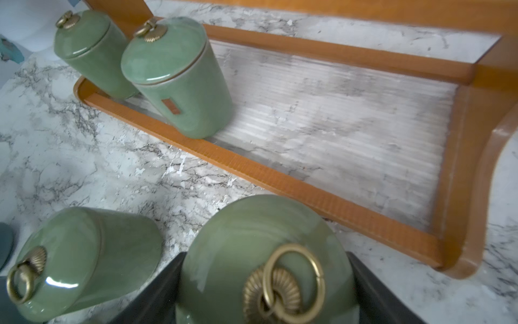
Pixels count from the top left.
> How wide is the green canister @ x=170, y=65 where the fingers would close on it? No need to be exact. Don't use digits.
seventy-two millimetres
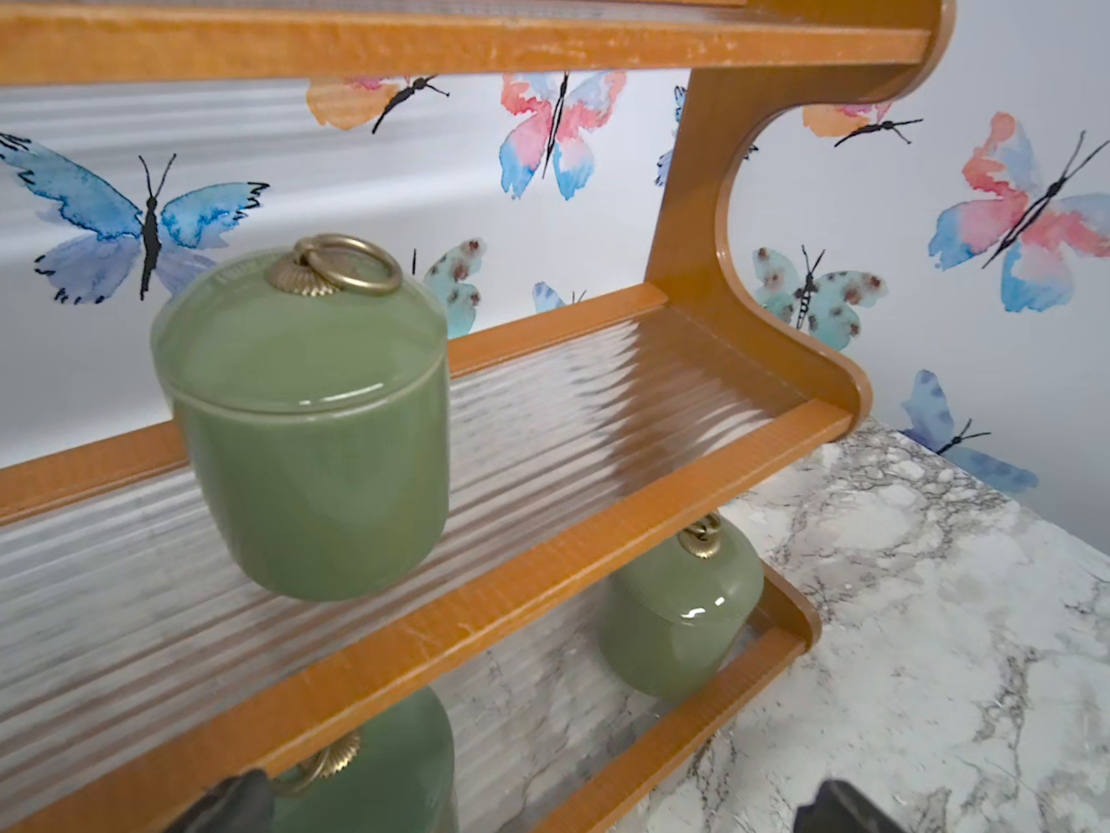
> How wide is the sage green canister @ x=300, y=346 where the fingers would close on it? No need to be exact. Don't use digits.
sixty-nine millimetres
